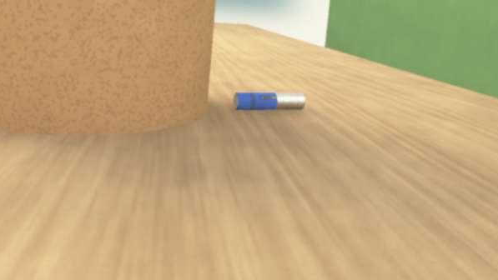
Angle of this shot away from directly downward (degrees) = 74°
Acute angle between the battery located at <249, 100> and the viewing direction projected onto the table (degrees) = 70°
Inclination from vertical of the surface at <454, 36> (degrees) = 0°
